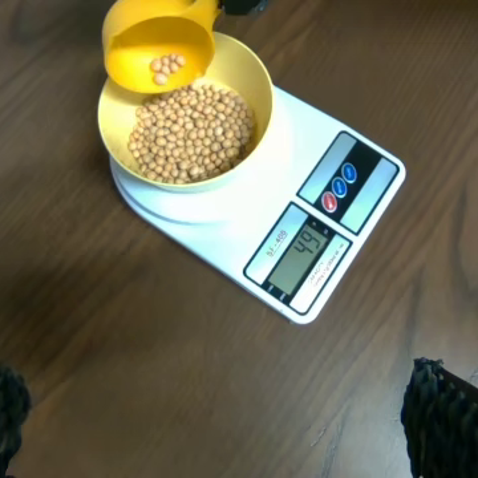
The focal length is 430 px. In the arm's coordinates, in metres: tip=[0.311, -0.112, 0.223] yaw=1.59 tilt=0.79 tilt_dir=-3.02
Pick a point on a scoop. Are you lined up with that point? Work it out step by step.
Scoop: pixel (158, 47)
Where the gripper would land if it went straight down: (247, 389)
Offset right in the picture ≈ -0.045 m
Offset up in the picture ≈ 0.190 m
Picture right, in the arm's axes = (cos(yaw), sin(yaw)) = (cos(1.59), sin(1.59)) = (-0.019, 1.000)
Picture up, in the arm's axes = (-sin(yaw), cos(yaw)) = (-1.000, -0.019)
Move = offset right × picture right + offset up × picture up = -0.045 × (-0.019, 1.000) + 0.190 × (-1.000, -0.019) = (-0.189, -0.049) m
Goal = tip + move = (0.311, -0.112) + (-0.189, -0.049) = (0.122, -0.161) m
Distance to move = √((-0.189)² + (-0.049)²) = 0.195 m
Lined up (within 0.02 m)? 0.195 ≥ 0.02, so no
